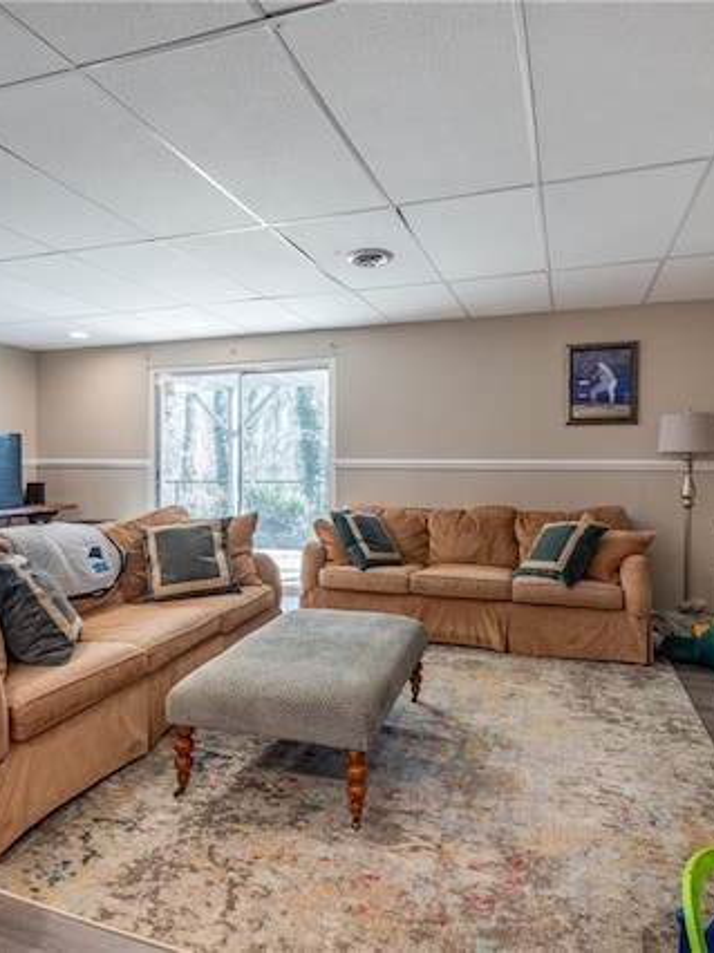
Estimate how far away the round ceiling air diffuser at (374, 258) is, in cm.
345.9
